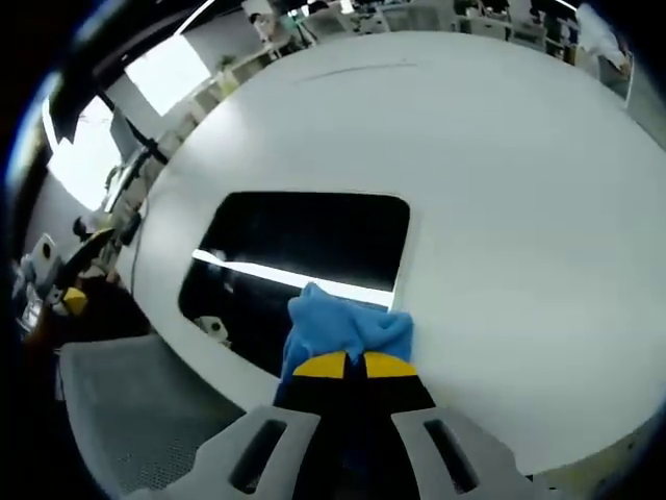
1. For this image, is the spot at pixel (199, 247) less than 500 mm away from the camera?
Yes.
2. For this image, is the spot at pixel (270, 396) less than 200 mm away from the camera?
Yes.
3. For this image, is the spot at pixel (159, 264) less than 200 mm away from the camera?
No.
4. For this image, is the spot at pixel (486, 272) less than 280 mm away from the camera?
Yes.
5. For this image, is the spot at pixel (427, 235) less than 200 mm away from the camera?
Yes.
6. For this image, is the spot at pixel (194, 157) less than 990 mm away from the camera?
Yes.
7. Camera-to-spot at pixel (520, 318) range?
~107 mm.
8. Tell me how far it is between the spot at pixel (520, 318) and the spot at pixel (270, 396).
~188 mm.
